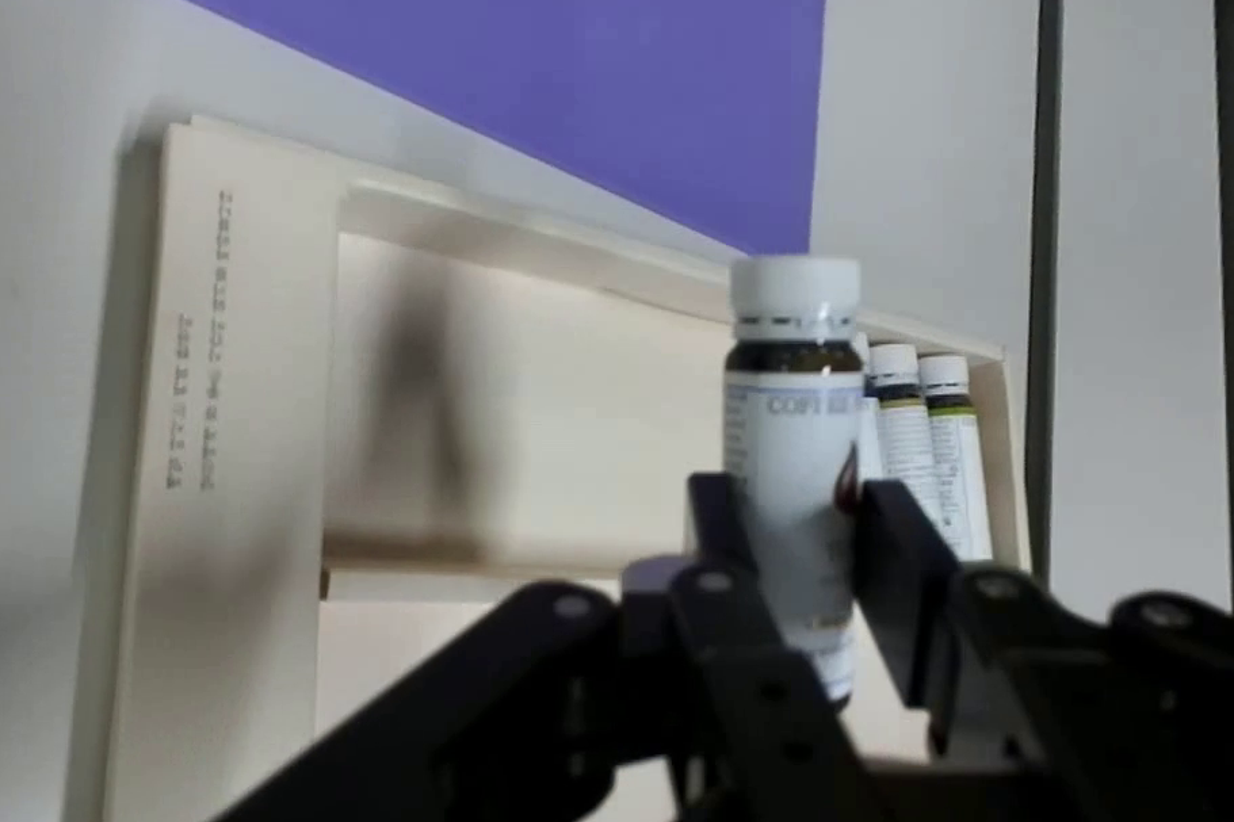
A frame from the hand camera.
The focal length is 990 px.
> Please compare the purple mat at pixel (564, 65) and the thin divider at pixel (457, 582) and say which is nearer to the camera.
thin divider
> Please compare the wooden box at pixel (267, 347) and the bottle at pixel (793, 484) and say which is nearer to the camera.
bottle
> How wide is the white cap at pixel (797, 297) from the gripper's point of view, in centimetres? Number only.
1.4
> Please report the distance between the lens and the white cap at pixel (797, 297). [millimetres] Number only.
162
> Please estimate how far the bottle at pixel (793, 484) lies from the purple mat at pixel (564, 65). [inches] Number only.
7.5
